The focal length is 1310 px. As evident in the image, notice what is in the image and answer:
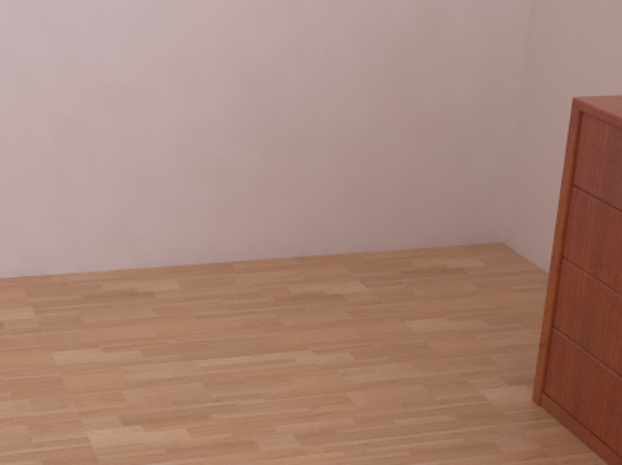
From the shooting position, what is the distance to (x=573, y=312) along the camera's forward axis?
252 cm

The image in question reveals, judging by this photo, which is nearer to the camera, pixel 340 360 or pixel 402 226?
pixel 340 360

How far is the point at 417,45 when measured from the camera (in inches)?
131

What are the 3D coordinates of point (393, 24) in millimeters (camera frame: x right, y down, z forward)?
(201, -512, 3274)

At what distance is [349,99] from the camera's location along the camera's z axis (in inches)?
130

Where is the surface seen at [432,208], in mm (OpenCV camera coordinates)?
(315, -61, 3485)

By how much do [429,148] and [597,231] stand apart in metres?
1.04

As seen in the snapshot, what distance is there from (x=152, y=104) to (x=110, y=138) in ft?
0.43

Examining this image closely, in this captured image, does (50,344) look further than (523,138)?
No

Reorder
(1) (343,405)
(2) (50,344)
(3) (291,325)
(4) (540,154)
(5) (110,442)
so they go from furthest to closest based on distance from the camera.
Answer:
(4) (540,154)
(3) (291,325)
(2) (50,344)
(1) (343,405)
(5) (110,442)

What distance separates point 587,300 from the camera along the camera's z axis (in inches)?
97.4

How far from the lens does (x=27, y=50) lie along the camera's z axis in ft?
9.74

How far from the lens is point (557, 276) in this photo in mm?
2561

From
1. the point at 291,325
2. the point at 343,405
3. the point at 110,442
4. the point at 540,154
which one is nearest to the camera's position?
the point at 110,442

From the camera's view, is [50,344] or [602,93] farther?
[602,93]

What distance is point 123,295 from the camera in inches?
121

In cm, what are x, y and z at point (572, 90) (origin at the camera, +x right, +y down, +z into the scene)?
(63, -34, 323)

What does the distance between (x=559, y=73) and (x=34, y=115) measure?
1279mm

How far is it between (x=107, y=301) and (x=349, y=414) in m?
0.74

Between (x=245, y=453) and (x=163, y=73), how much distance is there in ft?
3.59

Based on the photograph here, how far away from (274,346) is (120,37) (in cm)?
81

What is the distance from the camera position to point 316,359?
279cm

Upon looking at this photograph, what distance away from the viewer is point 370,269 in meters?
3.34
